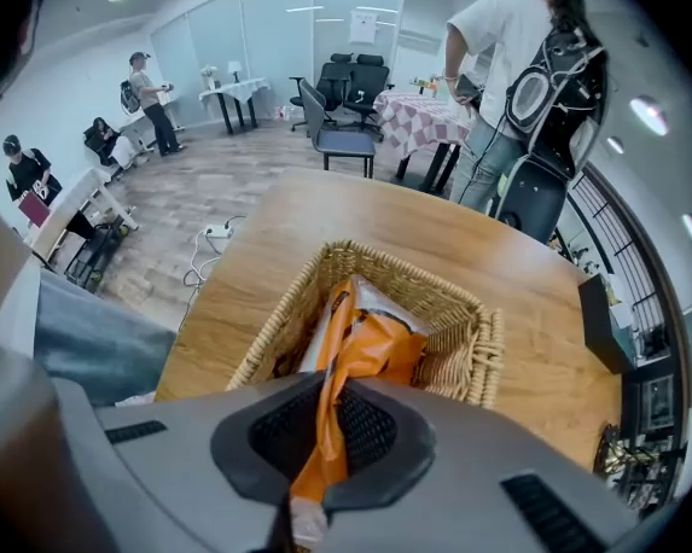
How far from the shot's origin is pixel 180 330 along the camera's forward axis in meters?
0.162

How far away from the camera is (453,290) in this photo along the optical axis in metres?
0.114

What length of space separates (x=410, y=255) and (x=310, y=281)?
16.5 centimetres

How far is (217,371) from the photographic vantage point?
0.149m

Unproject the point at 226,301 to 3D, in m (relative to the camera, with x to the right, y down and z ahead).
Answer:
(-0.139, 0.028, 0.186)

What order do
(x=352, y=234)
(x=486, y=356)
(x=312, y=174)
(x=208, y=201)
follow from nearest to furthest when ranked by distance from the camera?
1. (x=486, y=356)
2. (x=352, y=234)
3. (x=312, y=174)
4. (x=208, y=201)

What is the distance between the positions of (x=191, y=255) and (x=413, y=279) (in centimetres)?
146.5

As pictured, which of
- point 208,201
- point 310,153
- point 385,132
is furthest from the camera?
point 310,153

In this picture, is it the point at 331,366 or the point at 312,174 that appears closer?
the point at 331,366

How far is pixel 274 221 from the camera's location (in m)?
0.249

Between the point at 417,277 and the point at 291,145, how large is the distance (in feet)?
7.992

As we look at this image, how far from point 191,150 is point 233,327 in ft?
10.642

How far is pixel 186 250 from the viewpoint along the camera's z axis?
1051 millimetres

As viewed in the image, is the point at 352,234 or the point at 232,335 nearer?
the point at 232,335

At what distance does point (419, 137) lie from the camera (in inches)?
33.96

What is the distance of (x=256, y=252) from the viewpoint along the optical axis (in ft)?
0.725

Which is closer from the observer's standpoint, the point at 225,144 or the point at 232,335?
the point at 232,335

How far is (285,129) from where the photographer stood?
6.848 ft

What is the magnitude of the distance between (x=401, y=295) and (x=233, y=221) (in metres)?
1.459

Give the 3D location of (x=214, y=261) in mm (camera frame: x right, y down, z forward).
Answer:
(-869, -107, 1036)

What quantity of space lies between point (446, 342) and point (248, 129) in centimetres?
336.3

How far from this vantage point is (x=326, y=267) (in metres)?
0.134

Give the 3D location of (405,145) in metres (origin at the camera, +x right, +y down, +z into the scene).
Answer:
(0.369, -0.797, 0.962)
